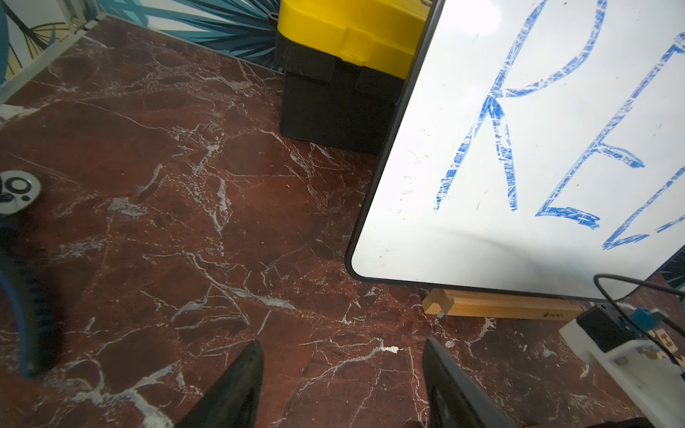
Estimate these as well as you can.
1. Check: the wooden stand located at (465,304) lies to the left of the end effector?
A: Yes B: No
B
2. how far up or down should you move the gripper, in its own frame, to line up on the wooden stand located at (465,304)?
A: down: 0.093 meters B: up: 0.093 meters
A
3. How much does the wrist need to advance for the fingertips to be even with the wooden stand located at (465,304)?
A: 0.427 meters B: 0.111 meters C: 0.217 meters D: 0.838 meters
B
